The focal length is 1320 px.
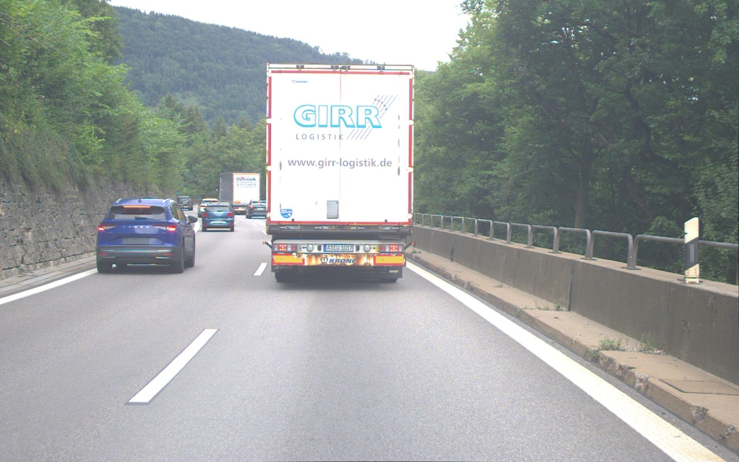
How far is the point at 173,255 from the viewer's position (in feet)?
88.4

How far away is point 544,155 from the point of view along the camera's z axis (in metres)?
48.5

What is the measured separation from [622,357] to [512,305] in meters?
6.96

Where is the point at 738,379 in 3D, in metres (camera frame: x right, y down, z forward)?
(3.02, 1.23, 10.70)

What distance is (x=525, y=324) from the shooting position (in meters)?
17.2

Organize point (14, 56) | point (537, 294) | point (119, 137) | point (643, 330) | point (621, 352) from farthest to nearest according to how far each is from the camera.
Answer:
point (119, 137) → point (14, 56) → point (537, 294) → point (643, 330) → point (621, 352)

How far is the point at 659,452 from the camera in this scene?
330 inches

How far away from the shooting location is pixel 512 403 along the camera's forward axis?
10329 mm

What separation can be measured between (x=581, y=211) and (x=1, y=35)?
104 feet

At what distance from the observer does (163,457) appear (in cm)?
804

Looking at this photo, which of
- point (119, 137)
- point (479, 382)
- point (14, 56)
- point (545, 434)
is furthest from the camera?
point (119, 137)

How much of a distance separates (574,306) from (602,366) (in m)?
5.35

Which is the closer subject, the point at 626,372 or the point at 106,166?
the point at 626,372

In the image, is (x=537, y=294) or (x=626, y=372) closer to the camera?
(x=626, y=372)

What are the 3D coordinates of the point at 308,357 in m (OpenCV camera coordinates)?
(-0.59, 1.31, 13.27)

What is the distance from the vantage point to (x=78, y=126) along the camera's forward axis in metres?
35.5

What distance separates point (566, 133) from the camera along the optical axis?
43.6m

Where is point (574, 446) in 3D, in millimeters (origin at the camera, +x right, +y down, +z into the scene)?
(1335, 1408, 8481)

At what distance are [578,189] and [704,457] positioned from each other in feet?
148

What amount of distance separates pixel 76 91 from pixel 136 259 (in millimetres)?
9415

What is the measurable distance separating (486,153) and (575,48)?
721 inches

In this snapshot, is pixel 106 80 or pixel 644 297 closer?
pixel 644 297

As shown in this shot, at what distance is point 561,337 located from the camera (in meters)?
15.1
